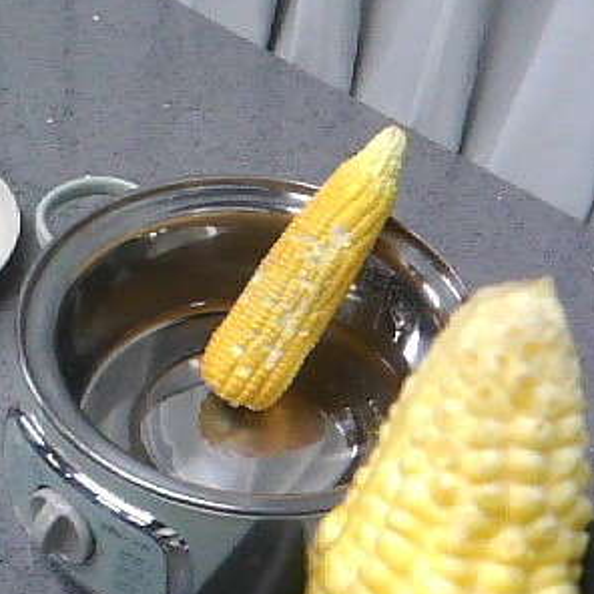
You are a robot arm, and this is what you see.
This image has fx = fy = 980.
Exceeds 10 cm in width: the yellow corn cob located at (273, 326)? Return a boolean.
False
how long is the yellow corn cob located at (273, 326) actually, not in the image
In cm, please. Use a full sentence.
The actual length of the yellow corn cob located at (273, 326) is close to 17.9 cm.
